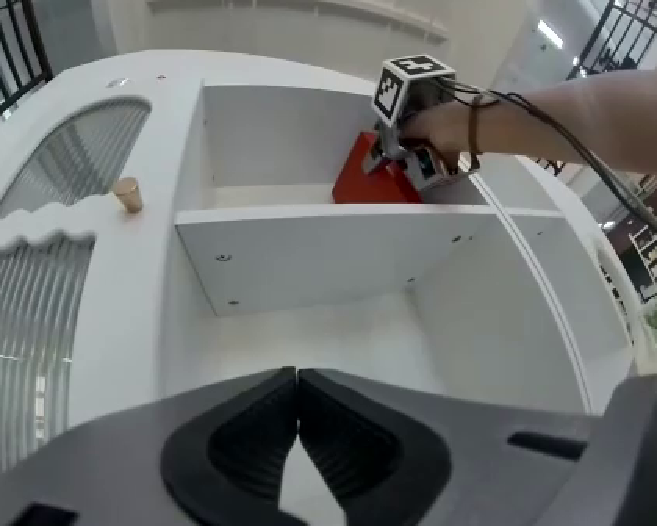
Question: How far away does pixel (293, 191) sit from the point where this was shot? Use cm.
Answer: Approximately 56.4 cm.

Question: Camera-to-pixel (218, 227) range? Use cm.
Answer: Approximately 18.6 cm.

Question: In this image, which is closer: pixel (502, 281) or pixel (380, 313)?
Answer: Pixel (502, 281).

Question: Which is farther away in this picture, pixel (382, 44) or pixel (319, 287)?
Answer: Pixel (382, 44).

